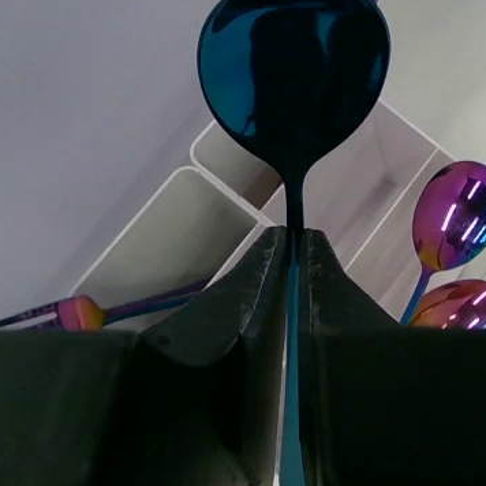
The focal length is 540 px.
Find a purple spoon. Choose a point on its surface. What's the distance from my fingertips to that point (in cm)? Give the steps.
Where the fingertips would meet: pixel (295, 241), depth ~ 14.9 cm
Purple spoon: pixel (462, 202), depth ~ 24.6 cm
Forward = object depth - fingertip depth = 24.6 - 14.9 = 9.7 cm
Right of the fingertips ~ 7.3 cm
Down from the fingertips ~ -0.7 cm
Total distance = sqrt(forward**2 + right**2 + down**2) = sqrt(9.7**2 + 7.3**2 + (-0.7)**2) = 12.2 cm
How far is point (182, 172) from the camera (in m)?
0.284
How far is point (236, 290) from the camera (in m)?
0.098
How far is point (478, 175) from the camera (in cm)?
25.1
